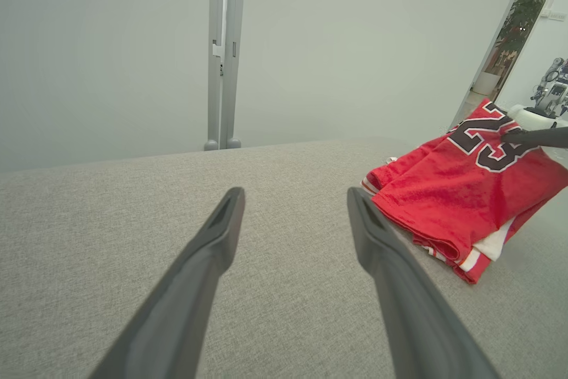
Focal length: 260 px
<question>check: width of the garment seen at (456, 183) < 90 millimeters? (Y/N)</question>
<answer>N</answer>
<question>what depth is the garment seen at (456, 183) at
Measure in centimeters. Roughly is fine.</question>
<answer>32 centimeters</answer>
